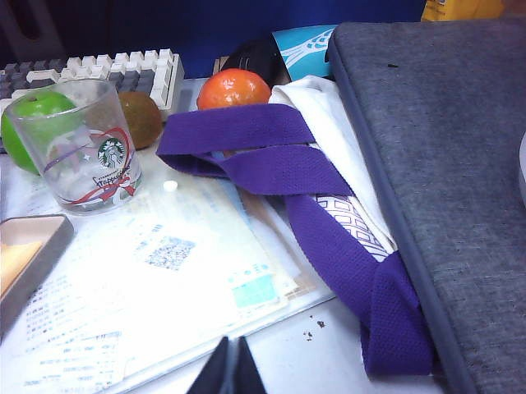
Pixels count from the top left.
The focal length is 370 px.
**Horizontally speaking, does the purple strap at pixel (375,289) need to move left or right to be in the middle of the image?**
left

**Given the purple strap at pixel (375,289), is the keyboard at pixel (154,73) left or right of it in the image?**
left

**Measured from the camera, is the purple strap at pixel (375,289) farther or closer than the keyboard at pixel (154,73)?**
closer

